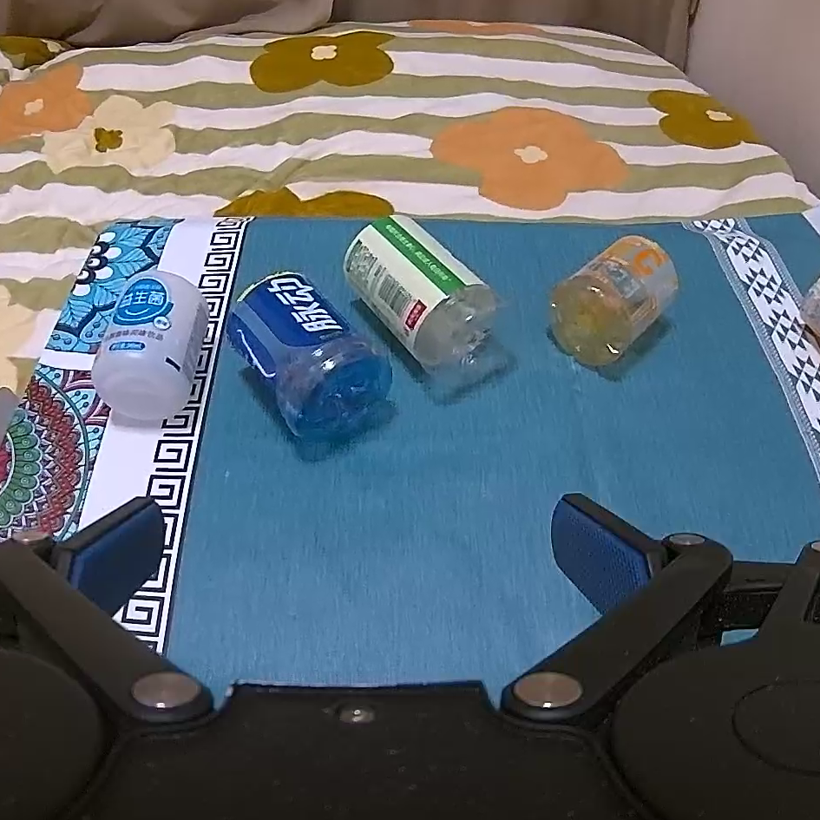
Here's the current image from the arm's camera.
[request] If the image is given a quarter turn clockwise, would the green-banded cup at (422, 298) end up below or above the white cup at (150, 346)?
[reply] Below.
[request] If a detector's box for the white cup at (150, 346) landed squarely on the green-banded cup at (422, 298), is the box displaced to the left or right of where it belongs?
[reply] Right.
